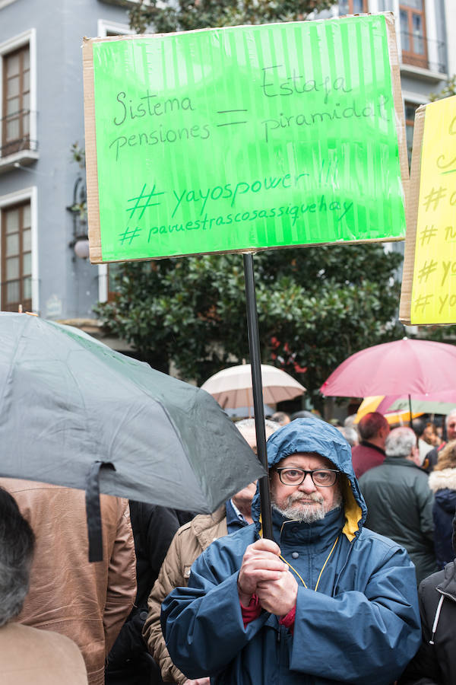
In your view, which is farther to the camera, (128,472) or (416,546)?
(416,546)

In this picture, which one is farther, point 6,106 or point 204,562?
point 6,106

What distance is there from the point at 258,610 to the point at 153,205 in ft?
4.22

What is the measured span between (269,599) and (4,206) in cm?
1651

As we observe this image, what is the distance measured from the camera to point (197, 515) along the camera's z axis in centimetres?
359

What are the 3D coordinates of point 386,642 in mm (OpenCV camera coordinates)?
(431, 815, 2234)

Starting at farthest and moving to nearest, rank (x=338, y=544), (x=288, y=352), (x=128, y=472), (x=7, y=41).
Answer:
1. (x=7, y=41)
2. (x=288, y=352)
3. (x=338, y=544)
4. (x=128, y=472)

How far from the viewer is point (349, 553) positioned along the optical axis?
2.47 meters

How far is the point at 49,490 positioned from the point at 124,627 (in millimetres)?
1178

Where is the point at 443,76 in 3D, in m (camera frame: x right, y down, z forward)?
(5.20, -6.41, 19.84)

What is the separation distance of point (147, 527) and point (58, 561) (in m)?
1.07

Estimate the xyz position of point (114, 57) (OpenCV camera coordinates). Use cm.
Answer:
(-38, -96, 276)

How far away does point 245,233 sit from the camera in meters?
2.62

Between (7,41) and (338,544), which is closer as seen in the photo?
(338,544)

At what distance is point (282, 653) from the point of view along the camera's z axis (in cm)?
234

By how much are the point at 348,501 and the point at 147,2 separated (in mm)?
15004

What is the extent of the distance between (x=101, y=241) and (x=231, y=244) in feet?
1.41

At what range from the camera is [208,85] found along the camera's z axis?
107 inches

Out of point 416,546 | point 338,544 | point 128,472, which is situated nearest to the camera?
point 128,472

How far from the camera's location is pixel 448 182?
9.31 ft

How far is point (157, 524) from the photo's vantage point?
3.83 m

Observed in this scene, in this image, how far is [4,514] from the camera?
2.10 meters

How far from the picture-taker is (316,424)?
2.63 m
